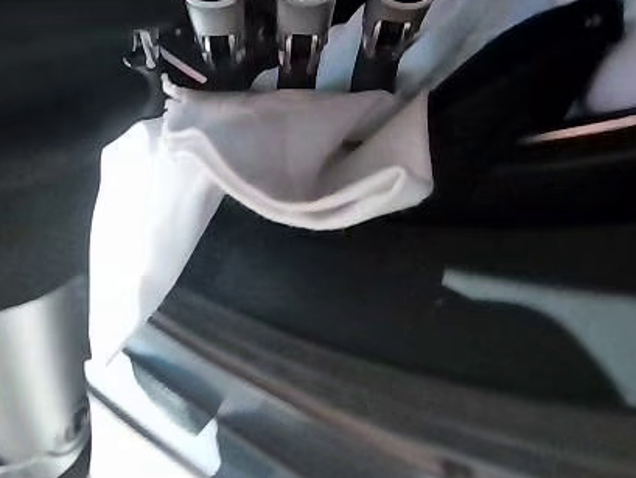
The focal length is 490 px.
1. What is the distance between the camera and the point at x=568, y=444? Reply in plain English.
It's about 0.104 m away.
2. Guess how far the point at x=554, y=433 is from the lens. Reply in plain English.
0.105 m, roughly.
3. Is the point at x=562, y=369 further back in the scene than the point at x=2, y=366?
Yes.
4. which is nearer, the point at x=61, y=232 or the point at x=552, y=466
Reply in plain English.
Looks like the point at x=61, y=232.
